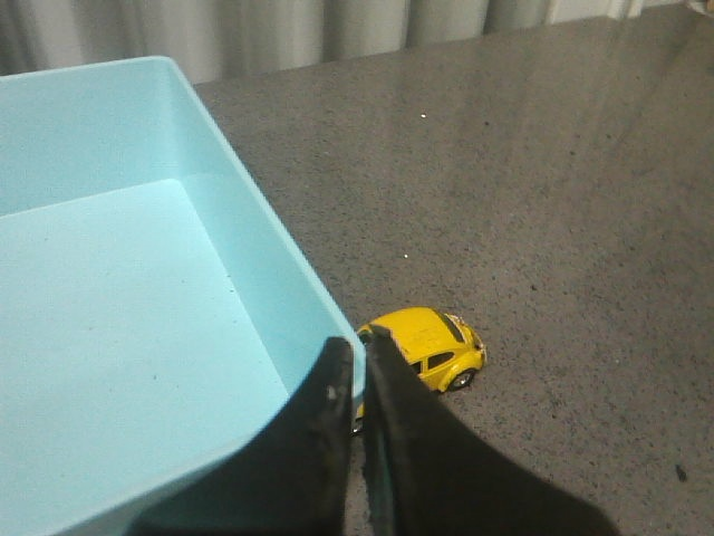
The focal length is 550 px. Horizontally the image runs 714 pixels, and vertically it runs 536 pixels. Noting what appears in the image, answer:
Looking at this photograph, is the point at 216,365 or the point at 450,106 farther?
the point at 450,106

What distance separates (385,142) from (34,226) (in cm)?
29.7

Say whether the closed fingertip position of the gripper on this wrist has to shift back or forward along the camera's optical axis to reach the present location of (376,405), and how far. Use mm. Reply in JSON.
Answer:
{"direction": "back", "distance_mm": 29}

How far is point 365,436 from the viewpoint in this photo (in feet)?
0.35

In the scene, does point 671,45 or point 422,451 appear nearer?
point 422,451

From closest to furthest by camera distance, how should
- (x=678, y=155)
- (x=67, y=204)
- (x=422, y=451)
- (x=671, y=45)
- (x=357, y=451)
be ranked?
(x=422, y=451)
(x=357, y=451)
(x=67, y=204)
(x=678, y=155)
(x=671, y=45)

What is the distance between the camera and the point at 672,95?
0.64 meters

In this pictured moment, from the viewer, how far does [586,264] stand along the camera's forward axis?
0.41 m

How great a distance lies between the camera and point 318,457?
0.220ft

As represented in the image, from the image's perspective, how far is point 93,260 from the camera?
368 mm

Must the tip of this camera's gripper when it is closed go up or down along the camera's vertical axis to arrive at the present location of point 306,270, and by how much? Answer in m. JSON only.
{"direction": "up", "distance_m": 0.022}

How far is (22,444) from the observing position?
0.895 feet

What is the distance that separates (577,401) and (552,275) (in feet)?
0.34

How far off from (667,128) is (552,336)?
35.0 cm

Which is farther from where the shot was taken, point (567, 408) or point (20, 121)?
point (20, 121)

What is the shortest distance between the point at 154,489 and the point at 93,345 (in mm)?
178

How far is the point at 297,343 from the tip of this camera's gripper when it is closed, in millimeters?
152

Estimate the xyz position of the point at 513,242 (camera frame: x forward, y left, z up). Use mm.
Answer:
(422, -120, 2)

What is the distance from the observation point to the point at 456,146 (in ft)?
1.72

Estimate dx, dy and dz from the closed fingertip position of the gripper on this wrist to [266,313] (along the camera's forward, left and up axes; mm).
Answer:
(186, 50, -4)

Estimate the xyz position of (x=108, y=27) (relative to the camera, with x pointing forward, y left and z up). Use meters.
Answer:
(0.507, 0.227, 0.199)

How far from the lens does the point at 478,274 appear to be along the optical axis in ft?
1.29

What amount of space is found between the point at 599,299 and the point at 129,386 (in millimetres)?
304

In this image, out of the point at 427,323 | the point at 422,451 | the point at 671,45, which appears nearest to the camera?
the point at 422,451

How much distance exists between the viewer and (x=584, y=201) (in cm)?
47.0

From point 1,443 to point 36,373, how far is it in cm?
4.1

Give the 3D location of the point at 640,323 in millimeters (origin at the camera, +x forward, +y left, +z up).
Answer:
(369, -188, -51)
